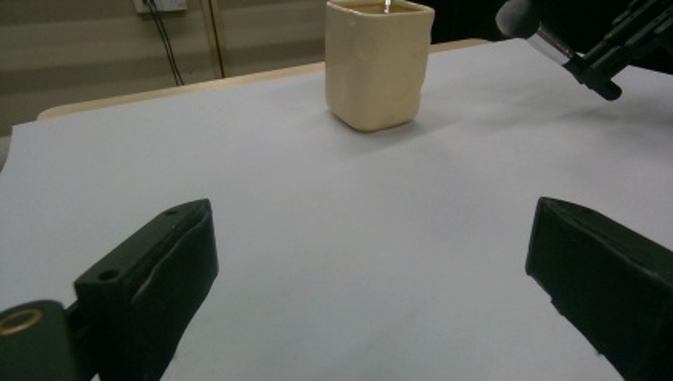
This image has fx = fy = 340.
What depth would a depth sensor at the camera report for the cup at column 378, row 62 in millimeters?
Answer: 296mm
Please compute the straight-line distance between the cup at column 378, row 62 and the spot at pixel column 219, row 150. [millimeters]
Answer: 161mm
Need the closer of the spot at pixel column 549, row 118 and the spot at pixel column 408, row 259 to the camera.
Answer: the spot at pixel column 408, row 259
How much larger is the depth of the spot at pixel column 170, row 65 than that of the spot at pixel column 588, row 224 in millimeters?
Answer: 1264mm
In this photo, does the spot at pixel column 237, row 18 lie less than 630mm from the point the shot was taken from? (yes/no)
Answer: no
